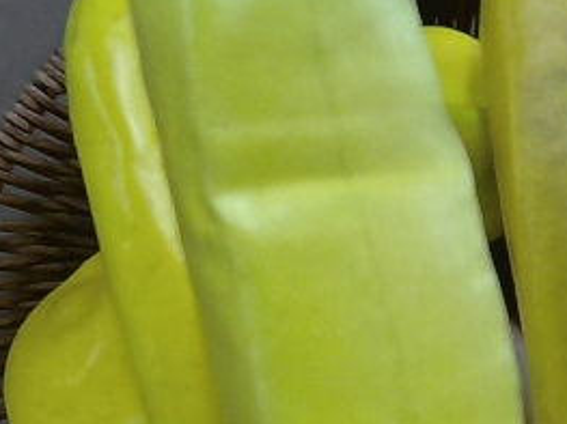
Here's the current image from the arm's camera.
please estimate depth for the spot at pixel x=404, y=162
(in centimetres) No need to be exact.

12 cm

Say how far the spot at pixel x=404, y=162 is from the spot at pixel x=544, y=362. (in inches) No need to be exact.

5 in

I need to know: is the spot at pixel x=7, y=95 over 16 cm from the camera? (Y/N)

Y

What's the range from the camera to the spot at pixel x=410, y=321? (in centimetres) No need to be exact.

12 cm

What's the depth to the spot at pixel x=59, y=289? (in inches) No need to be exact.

11 in

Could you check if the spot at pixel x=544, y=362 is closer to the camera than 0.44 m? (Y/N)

Y

